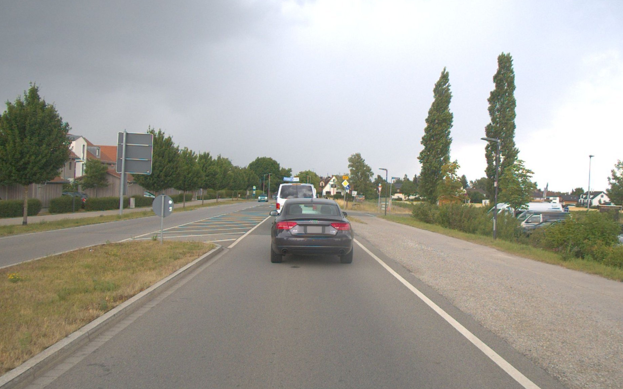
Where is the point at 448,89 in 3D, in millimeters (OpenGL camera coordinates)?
(15067, 10989, -59598)

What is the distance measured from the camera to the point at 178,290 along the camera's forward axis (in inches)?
338

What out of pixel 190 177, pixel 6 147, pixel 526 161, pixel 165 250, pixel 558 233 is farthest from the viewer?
pixel 190 177

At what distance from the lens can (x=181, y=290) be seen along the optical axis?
8.54 meters

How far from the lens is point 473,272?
38.7ft

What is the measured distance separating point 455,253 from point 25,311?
41.7ft

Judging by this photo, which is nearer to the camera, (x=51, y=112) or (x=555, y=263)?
(x=555, y=263)

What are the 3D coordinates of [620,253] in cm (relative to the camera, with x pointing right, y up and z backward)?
(1041, -191, -1826)

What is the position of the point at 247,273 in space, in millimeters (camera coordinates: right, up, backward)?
(-1200, -1431, -10302)

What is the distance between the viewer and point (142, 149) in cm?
3958

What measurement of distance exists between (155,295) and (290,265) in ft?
13.5

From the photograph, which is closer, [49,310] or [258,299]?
[49,310]

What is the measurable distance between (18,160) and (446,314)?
2623 cm

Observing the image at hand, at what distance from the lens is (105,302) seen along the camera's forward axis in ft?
22.6

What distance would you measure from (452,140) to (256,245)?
46.9m

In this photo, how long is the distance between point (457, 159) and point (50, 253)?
36.6 meters

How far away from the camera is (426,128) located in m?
59.6

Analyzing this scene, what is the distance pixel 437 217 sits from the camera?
39.2 meters

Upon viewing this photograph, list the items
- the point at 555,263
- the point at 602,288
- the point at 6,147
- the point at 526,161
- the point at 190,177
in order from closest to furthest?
the point at 602,288, the point at 555,263, the point at 6,147, the point at 526,161, the point at 190,177

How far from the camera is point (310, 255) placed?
11385mm

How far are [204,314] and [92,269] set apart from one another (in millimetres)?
4120

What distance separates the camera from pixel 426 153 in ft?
196

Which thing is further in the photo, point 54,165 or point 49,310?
point 54,165
